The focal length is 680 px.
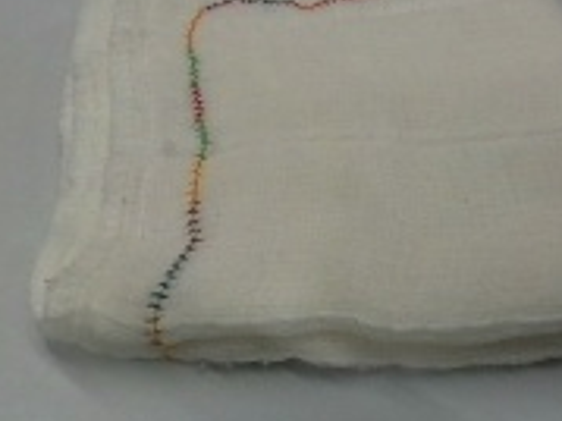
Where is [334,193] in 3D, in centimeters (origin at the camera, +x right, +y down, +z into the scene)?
(1.2, -0.4, 16.1)

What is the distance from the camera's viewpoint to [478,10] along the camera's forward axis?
19.5cm

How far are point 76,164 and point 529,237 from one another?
110mm

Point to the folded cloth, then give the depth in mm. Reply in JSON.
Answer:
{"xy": [372, 133], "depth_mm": 171}

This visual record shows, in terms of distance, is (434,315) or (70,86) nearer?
(434,315)

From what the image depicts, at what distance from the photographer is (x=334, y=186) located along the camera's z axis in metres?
0.162

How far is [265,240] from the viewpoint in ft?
0.507

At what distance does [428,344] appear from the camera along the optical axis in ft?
0.464

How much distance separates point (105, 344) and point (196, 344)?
0.021 metres

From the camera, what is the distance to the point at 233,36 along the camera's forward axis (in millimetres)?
198

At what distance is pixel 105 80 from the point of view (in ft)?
0.637

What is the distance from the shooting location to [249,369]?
0.485ft

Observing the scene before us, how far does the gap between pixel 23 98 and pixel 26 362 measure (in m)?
0.095

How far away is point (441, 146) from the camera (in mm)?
168

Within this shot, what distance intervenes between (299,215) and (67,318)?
0.058 meters

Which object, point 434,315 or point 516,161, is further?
point 516,161

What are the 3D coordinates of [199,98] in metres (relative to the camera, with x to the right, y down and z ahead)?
(-0.022, -0.030, 0.184)

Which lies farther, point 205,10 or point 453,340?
point 205,10
